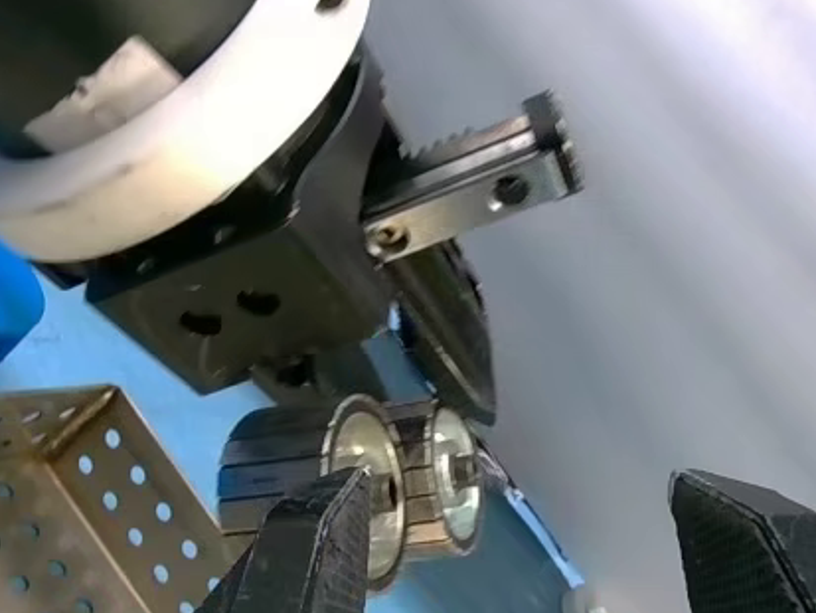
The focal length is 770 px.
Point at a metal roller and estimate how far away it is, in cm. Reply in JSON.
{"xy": [445, 501], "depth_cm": 15.2}
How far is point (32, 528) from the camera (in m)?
0.232
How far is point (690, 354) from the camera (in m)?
0.532
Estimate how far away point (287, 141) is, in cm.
10.7
